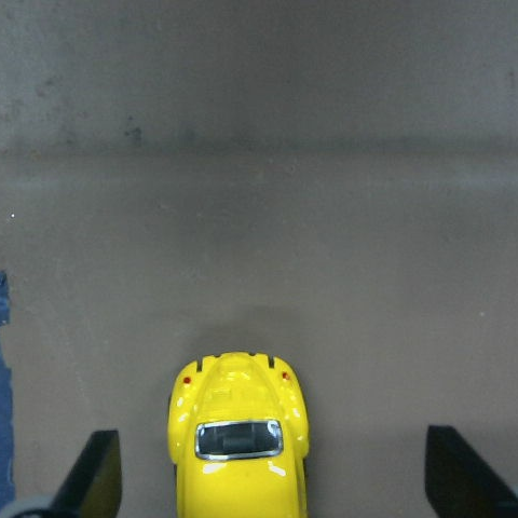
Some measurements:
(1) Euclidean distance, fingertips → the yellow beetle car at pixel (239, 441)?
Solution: 1.4 cm
